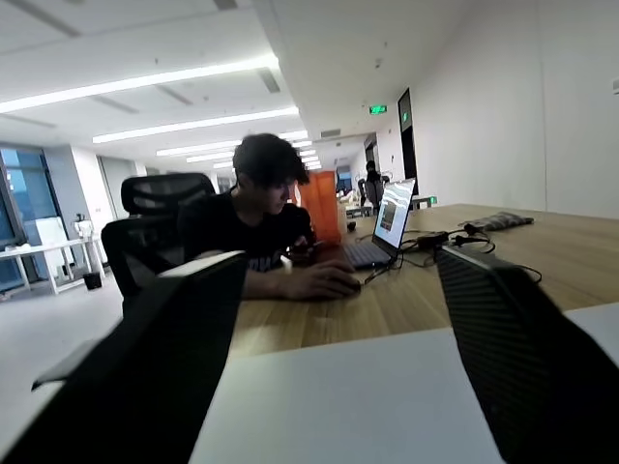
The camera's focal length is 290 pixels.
**Question:** distance camera point (450, 238)
Answer in a sentence.
**Answer:** The distance between the lens and point (450, 238) is 98.2 cm.

**Question:** From where this photo was taken, how far away is point (346, 291)? Answer in a sentence.
**Answer:** In this image, the depth of point (346, 291) is roughly 61.8 cm.

**Question:** Depth estimate for point (552, 284), please. Answer in a sentence.
**Answer:** The z-distance from the camera to point (552, 284) is 55.0 cm.

**Question:** Between point (200, 403) and point (327, 241), which is nearer the lens? Answer in a sentence.
**Answer:** Between point (327, 241) and point (200, 403), the one more in the foreground is point (200, 403).

**Question:** So how far is point (346, 291) from point (285, 291)? Answer in a sentence.
**Answer:** The estimated distance from point (285, 291) to point (346, 291) is 13.3 cm.

**Question:** Point (285, 291) — depth? Answer in a sentence.
**Answer:** From the lens, point (285, 291) is about 63.8 cm away.

**Question:** dist point (552, 284) to point (200, 403)? Answer in a sentence.
**Answer:** Taking depth into account, point (552, 284) and point (200, 403) are 66.5 cm apart.

